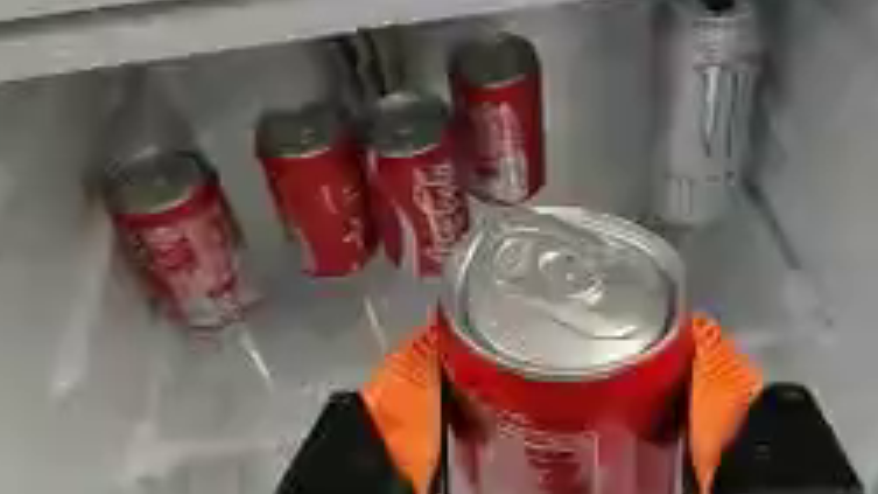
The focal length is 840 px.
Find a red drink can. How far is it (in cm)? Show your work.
Pixel: (309, 152)
Edges: (295, 111), (348, 271)
Span in the image = √((348 − 295)² + (271 − 111)²) = 169 px
True span ≈ 10.0 cm
Distance = focal length × true span ÷ span in the image = 840 × 10.0 ÷ 169 = 49.7 cm
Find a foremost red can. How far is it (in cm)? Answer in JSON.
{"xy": [568, 345], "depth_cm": 16.9}
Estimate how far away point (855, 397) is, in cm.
47.1
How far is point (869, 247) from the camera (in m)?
0.425
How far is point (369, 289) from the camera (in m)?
0.532
